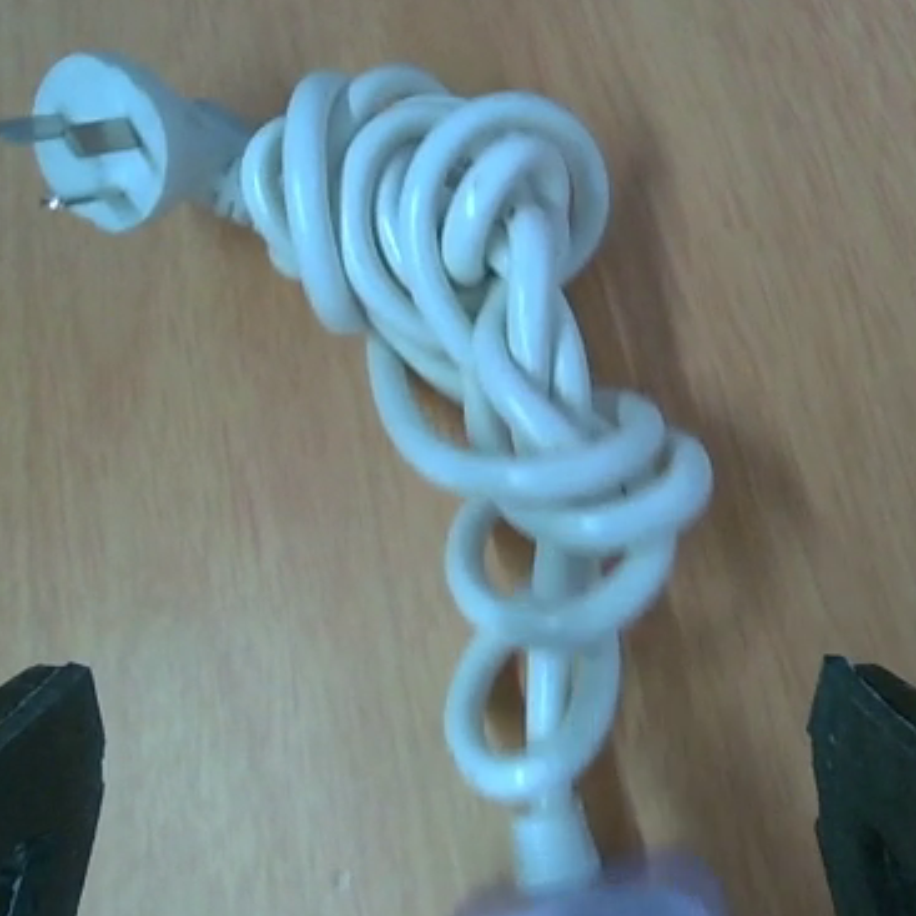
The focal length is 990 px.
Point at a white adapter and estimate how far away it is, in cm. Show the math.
Position in the image: (131, 151)
Edge pixels: (93, 224), (164, 86)
Size in pixels = √((164 − 93)² + (224 − 86)²) = 155 px
Physical size ≈ 3.2 cm
Depth = focal length × physical size ÷ size in pixels = 990 × 3.2 ÷ 155 = 20.4 cm
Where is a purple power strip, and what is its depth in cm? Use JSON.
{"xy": [657, 914], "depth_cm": 13.7}
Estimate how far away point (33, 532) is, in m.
0.21
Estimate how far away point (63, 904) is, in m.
0.09
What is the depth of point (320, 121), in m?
0.17
